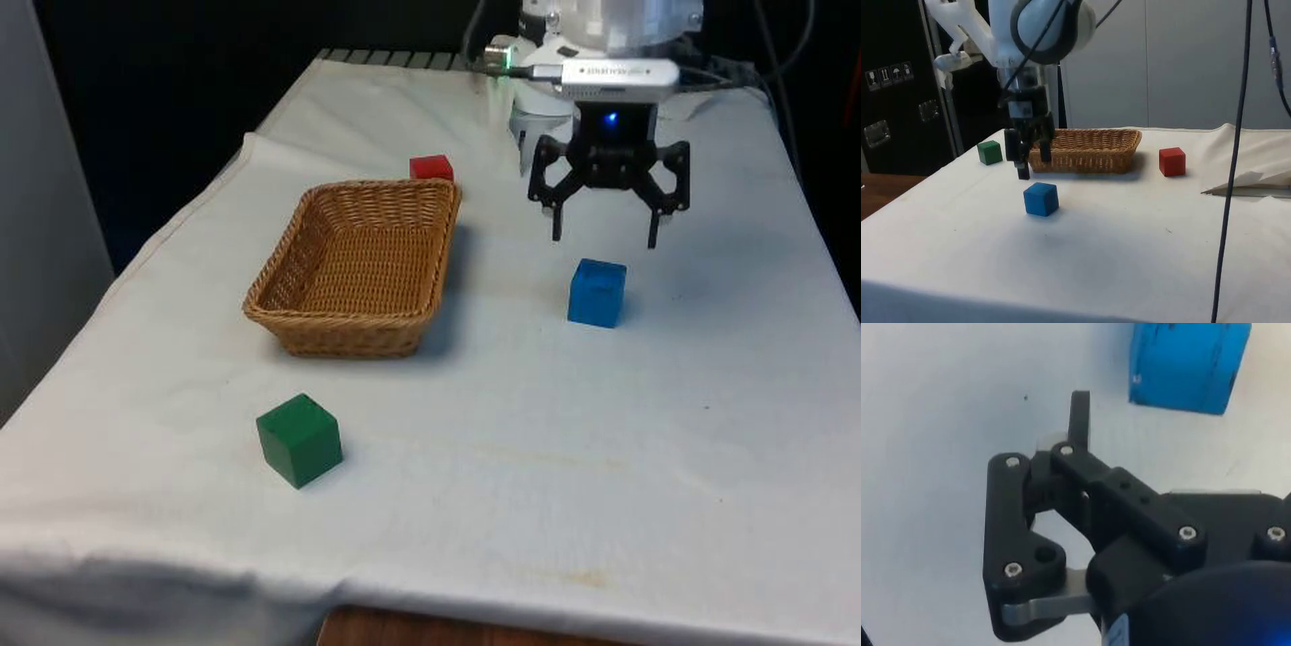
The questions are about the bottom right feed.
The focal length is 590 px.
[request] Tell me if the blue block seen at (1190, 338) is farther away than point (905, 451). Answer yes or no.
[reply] No
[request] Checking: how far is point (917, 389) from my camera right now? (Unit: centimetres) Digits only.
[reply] 35.8
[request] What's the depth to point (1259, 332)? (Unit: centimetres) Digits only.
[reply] 31.7
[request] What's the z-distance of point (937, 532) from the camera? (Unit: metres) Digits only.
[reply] 0.439
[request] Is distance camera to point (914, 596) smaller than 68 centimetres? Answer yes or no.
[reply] Yes
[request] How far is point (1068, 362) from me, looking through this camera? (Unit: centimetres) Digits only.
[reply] 33.8
